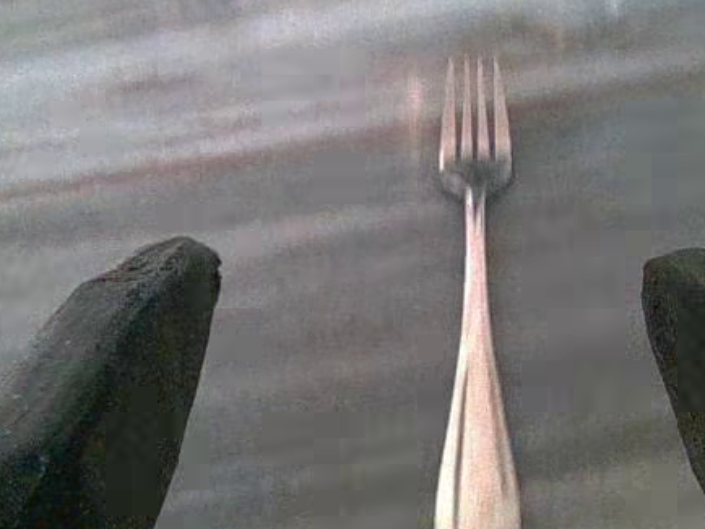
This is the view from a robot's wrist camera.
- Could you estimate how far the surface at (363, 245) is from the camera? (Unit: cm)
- approx. 19.2 cm
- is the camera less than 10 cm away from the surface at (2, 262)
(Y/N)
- N
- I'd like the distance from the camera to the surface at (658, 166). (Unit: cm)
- approx. 19.7 cm
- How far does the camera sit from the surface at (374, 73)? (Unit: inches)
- approx. 10.4 in
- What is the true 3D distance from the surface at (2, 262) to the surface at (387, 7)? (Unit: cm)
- approx. 20.3 cm
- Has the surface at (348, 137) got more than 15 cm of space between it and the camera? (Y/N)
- Y
